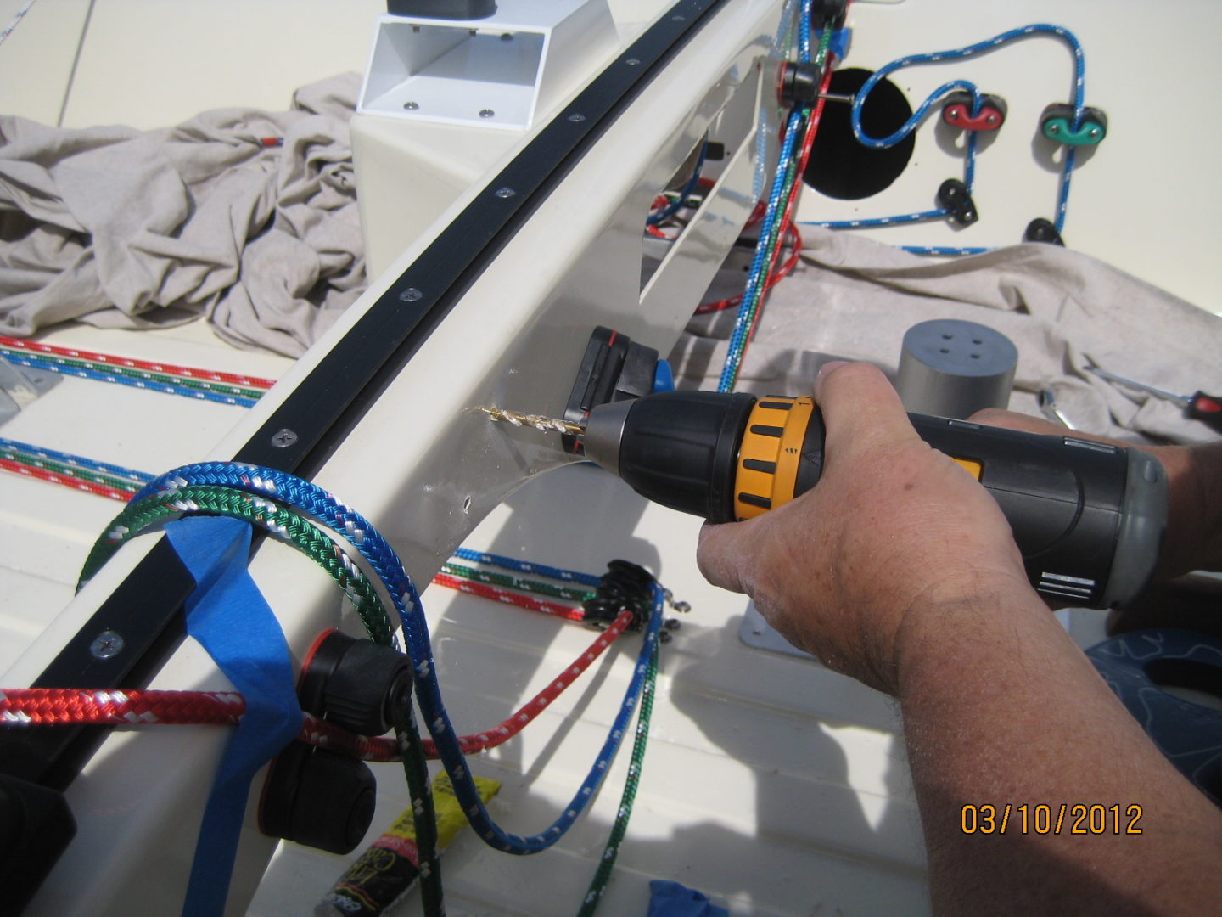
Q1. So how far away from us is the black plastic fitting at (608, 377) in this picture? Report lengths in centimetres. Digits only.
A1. 54.0

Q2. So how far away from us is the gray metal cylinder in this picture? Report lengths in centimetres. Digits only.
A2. 68.6

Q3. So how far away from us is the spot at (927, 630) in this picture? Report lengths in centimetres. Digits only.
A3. 36.1

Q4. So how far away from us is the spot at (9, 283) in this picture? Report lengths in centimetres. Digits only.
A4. 98.9

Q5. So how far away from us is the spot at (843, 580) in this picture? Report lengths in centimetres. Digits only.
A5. 39.8

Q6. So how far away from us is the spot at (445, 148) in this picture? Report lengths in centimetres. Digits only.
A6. 66.2

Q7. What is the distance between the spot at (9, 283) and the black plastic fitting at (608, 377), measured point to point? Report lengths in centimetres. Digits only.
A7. 71.0

